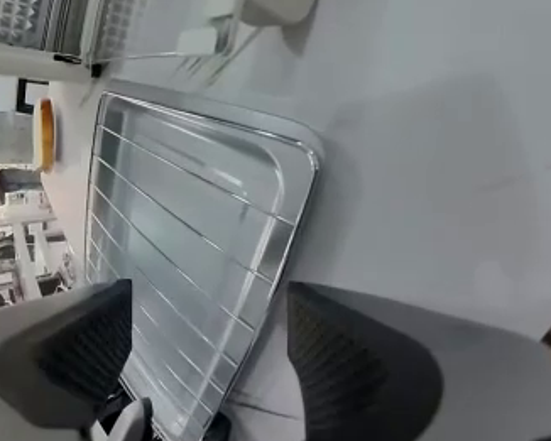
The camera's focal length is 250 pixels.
relative depth the point at (27, 144) wrt the point at (374, 257) (inches)	94.5
relative depth the point at (156, 130) wrt the point at (342, 9) (inches)	3.2
relative depth the point at (117, 115) wrt the point at (391, 249) (inches)	3.2
